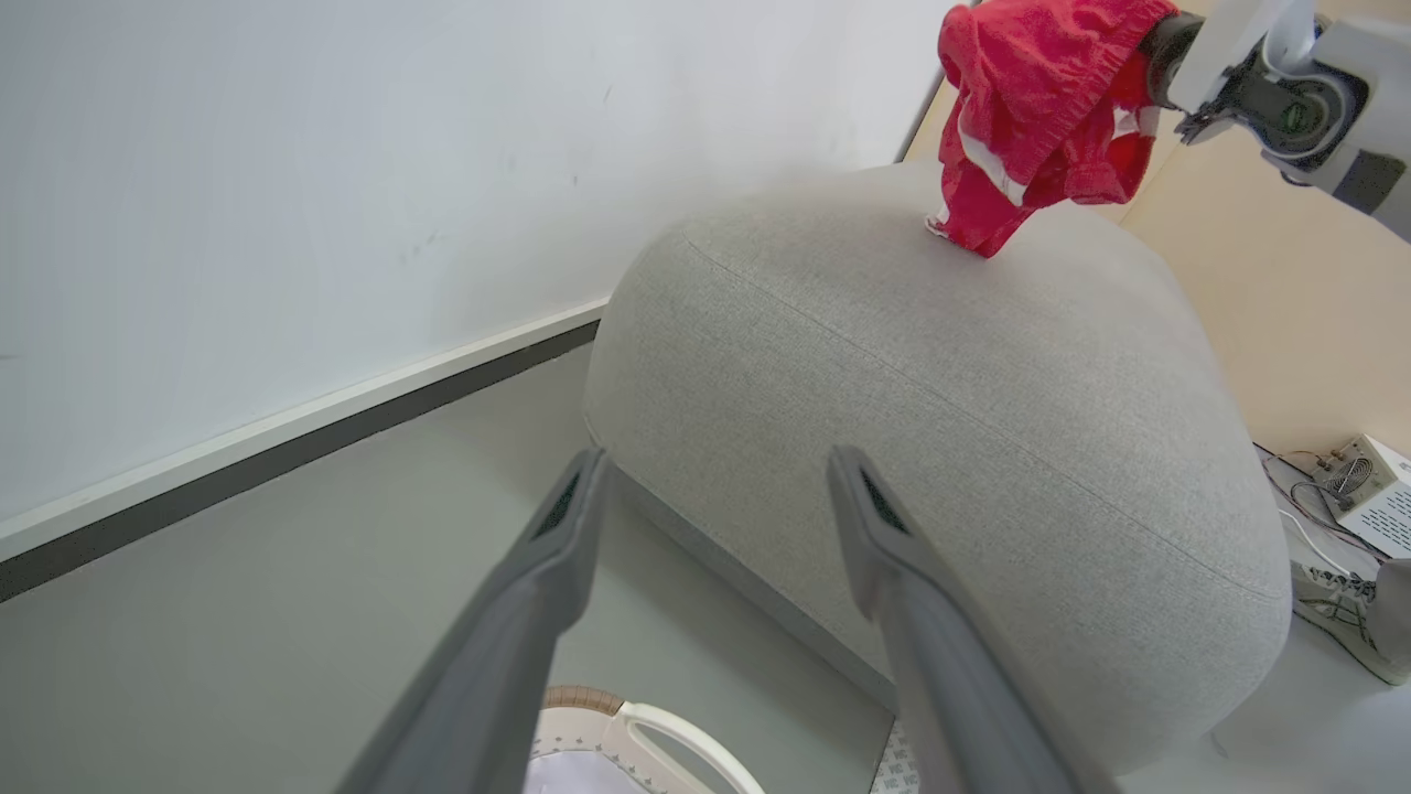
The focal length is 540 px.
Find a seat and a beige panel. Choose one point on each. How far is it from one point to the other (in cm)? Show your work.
Seat: pixel (937, 441), depth ≈ 35.9 cm
Beige panel: pixel (1301, 309), depth ≈ 116.5 cm
Gap across the image ≈ 124.8 cm
Depth gap = 116.5 - 35.9 = 80.6 cm
Total distance = √(gap across the image² + depth gap²) = √(124.8² + 80.6²) = 148.6 cm
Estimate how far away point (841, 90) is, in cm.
102.0
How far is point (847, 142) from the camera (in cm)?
119.9
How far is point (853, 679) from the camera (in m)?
0.48
